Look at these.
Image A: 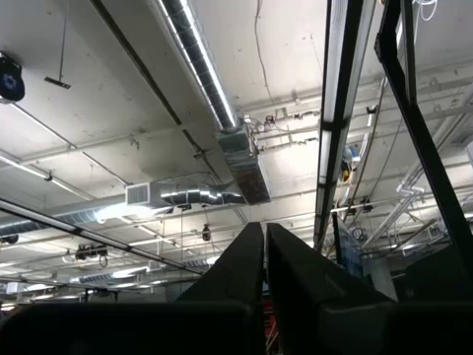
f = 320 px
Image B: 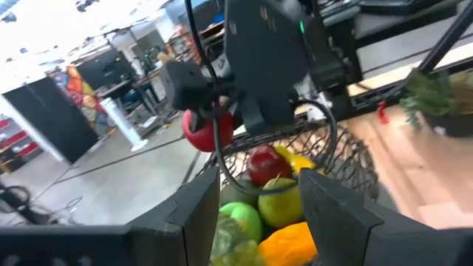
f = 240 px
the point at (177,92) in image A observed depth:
1.98 m.
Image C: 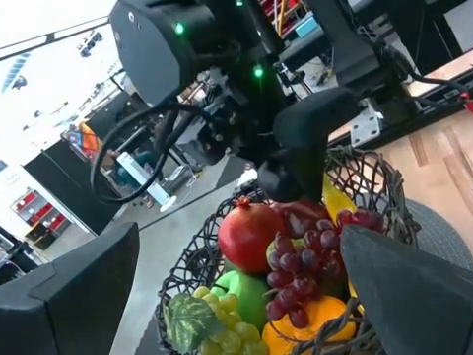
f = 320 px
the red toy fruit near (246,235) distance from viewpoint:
0.35 m.
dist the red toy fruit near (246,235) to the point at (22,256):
3.09 m.
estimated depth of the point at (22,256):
2.69 m.
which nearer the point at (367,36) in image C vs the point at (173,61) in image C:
The point at (173,61) in image C.
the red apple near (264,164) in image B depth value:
0.43 m.
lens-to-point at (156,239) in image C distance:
3.34 m.
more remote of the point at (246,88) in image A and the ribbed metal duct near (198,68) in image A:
The point at (246,88) in image A.
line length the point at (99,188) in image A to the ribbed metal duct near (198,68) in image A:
1.86 m.
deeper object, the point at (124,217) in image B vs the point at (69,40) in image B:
The point at (69,40) in image B.
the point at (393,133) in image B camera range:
0.46 m.
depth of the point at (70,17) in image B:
4.02 m.
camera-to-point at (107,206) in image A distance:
2.96 m.
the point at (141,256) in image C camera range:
3.25 m.
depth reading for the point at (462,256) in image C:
0.31 m.
